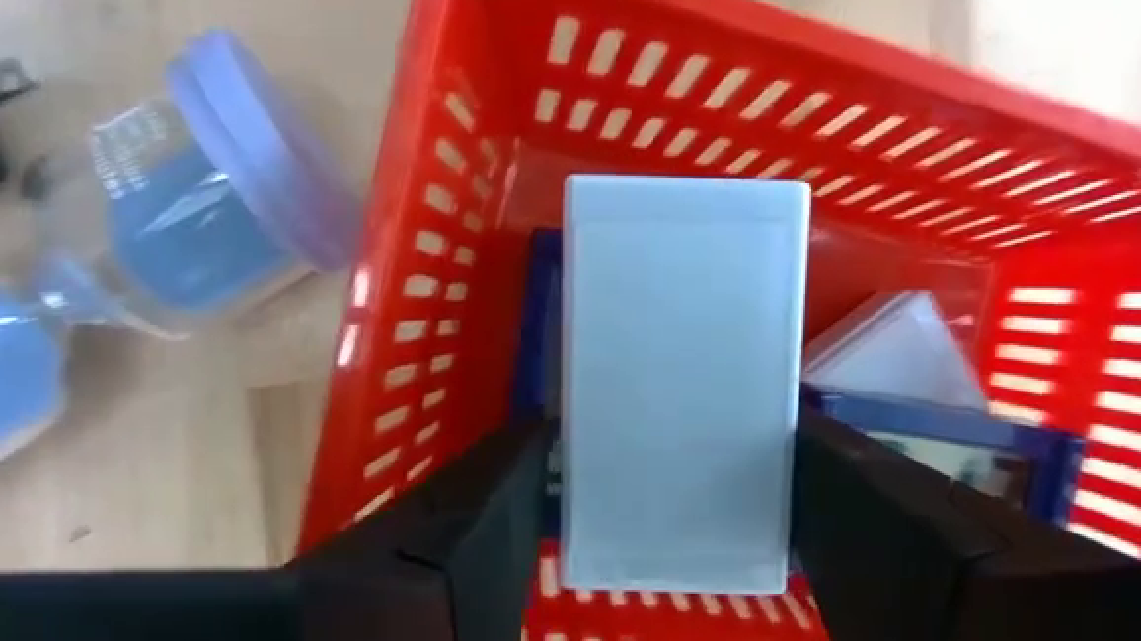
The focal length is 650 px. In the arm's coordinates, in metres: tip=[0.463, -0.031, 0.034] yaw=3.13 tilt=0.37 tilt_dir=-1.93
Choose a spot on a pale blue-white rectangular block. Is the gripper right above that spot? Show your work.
Pale blue-white rectangular block: pixel (684, 373)
Where the gripper would land: (674, 437)
Error right in the image ≈ -0.002 m
Error up in the image ≈ 0.012 m
Image right, in the arm's axes = (cos(yaw), sin(yaw)) = (cos(3.13), sin(3.13)) = (-1.000, 0.012)
Image up, in the arm's axes = (-sin(yaw), cos(yaw)) = (-0.012, -1.000)
Move = error right * image right + error up * image up = -0.002 * (-1.000, 0.012) + 0.012 * (-0.012, -1.000) = (0.002, -0.012) m
Goal = tip + move = (0.463, -0.031) + (0.002, -0.012) = (0.465, -0.043) m
Length of the move = sqrt(0.002^2 + (-0.012)^2) = 0.012 m
Lined up (within 0.02 m)? 0.012 < 0.02, so yes
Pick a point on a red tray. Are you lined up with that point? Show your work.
Red tray: pixel (912, 156)
Where the gripper would land: (674, 437)
Error right in the image ≈ 0.045 m
Error up in the image ≈ 0.050 m
Image right, in the arm's axes = (cos(yaw), sin(yaw)) = (cos(3.13), sin(3.13)) = (-1.000, 0.012)
Image up, in the arm's axes = (-sin(yaw), cos(yaw)) = (-0.012, -1.000)
Move = error right * image right + error up * image up = 0.045 * (-1.000, 0.012) + 0.050 * (-0.012, -1.000) = (-0.046, -0.049) m
Goal = tip + move = (0.463, -0.031) + (-0.046, -0.049) = (0.417, -0.080) m
Length of the move = sqrt((-0.046)^2 + (-0.049)^2) = 0.067 m
Lined up (within 0.02 m)? 0.067 >= 0.02, so no
